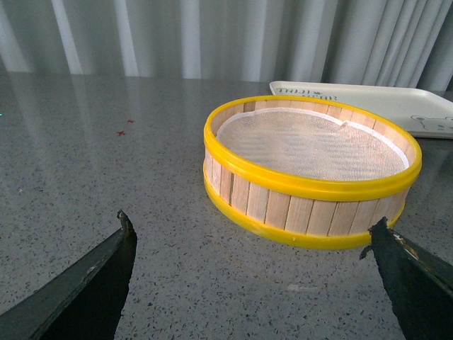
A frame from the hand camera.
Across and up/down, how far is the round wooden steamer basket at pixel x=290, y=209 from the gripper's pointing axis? right by 42 mm / down by 66 mm
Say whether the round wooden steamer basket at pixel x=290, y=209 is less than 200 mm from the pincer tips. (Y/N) Y
